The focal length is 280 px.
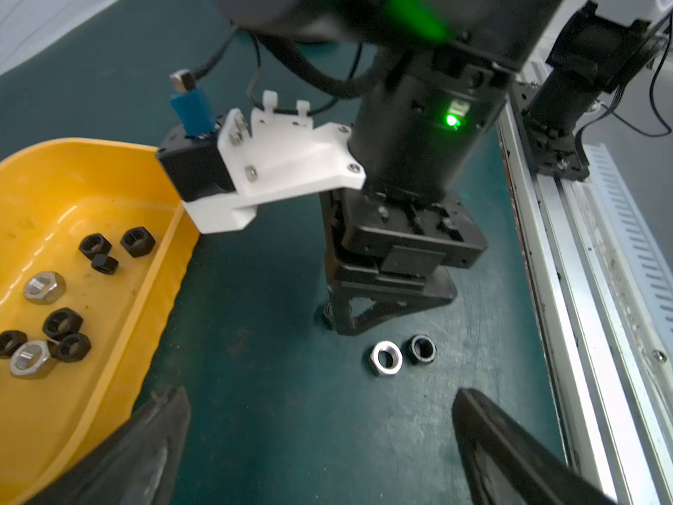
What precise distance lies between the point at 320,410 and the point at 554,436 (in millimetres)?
177

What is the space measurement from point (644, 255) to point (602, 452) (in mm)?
214

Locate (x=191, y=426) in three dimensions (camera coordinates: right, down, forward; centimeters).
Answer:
(-10.3, 11.6, 19.8)

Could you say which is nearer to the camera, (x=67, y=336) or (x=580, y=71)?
(x=67, y=336)

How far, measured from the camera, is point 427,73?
0.10m

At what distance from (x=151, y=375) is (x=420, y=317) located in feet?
0.74

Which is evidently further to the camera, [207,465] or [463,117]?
[207,465]

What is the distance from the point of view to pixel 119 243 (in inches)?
10.20

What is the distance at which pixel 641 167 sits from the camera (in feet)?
1.31

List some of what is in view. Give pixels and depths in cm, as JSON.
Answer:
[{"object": "storage box", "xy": [53, 148], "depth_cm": 23.3}]

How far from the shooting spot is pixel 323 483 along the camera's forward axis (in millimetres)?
193

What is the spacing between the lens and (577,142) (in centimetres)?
38.9

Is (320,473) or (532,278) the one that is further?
(532,278)

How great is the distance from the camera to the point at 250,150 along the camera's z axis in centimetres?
12.9

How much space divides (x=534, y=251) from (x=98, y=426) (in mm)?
389

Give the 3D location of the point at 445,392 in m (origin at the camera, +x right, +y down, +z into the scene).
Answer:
(0.085, 0.103, 0.231)

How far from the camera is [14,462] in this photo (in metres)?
0.17

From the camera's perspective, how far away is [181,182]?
4.81 inches
